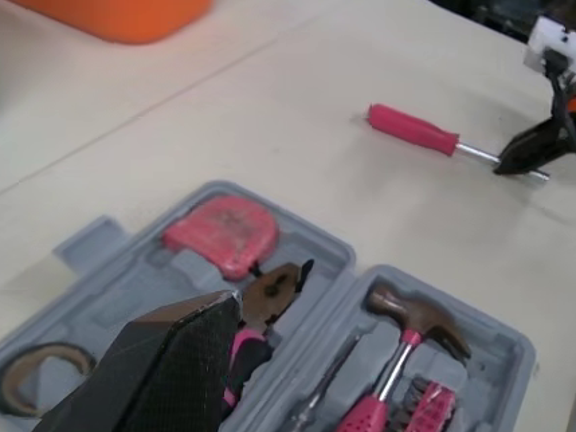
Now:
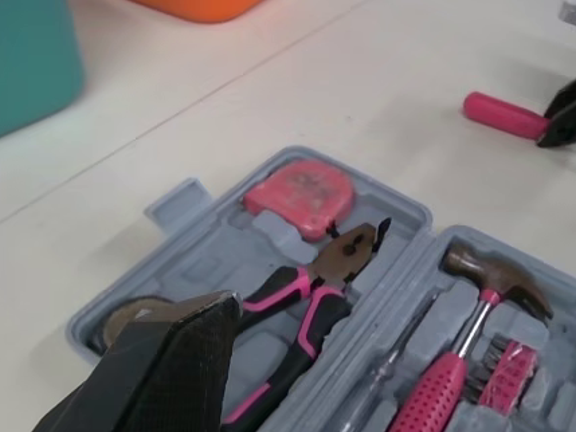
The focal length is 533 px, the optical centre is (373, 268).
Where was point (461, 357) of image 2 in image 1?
[381, 400]
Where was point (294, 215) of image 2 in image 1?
[215, 254]
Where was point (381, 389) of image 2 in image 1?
out of view
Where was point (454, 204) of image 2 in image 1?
[378, 241]
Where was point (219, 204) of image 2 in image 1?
[136, 242]
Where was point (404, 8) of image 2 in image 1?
[334, 38]
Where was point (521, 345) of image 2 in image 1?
[440, 386]
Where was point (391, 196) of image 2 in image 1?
[316, 234]
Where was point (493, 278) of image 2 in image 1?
[415, 318]
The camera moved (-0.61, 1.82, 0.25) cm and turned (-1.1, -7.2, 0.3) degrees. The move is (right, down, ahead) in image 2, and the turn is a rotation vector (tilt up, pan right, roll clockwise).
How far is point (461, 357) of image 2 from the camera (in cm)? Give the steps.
Same point in image 1: (381, 400)
Lens distortion: small
Without the rotation = (381, 400) rotated by (1.1, 7.2, -0.3) degrees = (449, 390)
Disparity in y = 390 - 357 = 33 px
Pixels from centre = 390 - 268 = 122 px
Depth = (focal length * move down - pixels from centre * move ahead) / disparity = (533 * 1.82 - 122 * 0.25) / 33 = (970.06 - 30.5) / 33 = 939.56 / 33 = 28.5 cm
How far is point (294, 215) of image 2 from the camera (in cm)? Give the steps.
Same point in image 1: (215, 254)
Lens distortion: small
Without the rotation = (215, 254) rotated by (1.1, 7.2, -0.3) degrees = (285, 245)
Disparity in y = 245 - 215 = 30 px
Pixels from centre = 245 - 268 = -23 px
Depth = (focal length * move down - pixels from centre * move ahead) / disparity = (533 * 1.82 - (-23) * 0.25) / 30 = (970.06 - (-5.75)) / 30 = 975.81 / 30 = 32.5 cm
